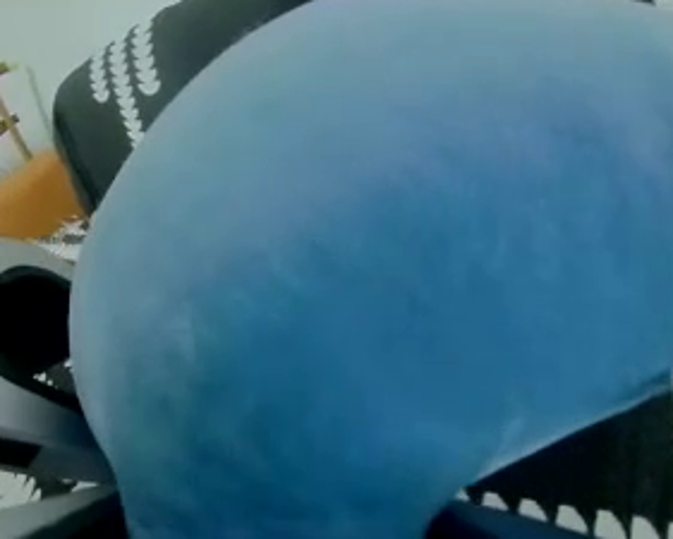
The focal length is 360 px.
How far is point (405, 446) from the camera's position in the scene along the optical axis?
0.056 m

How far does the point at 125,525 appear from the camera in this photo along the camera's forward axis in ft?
0.188

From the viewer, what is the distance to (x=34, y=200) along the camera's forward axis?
0.491 metres

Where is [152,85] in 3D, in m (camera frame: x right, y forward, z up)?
(-0.227, 0.412, 0.245)

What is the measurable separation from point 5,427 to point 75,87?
24.18 inches

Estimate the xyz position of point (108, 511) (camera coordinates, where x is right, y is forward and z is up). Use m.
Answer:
(-0.043, 0.052, -0.046)

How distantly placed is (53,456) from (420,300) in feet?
0.423

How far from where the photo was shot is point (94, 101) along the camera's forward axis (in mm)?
467

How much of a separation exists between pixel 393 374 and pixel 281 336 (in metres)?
0.018

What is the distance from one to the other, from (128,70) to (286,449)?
1.791 ft

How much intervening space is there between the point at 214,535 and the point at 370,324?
0.047 meters

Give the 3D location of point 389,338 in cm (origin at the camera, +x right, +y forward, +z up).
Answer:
(0.8, 5.4, -1.0)

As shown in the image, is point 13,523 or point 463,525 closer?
point 13,523

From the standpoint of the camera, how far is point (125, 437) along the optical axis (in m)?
0.058

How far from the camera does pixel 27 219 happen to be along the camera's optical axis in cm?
48.1

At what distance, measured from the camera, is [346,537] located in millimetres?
54

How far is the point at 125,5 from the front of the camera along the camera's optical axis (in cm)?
47.8

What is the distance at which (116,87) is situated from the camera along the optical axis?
1.443 ft
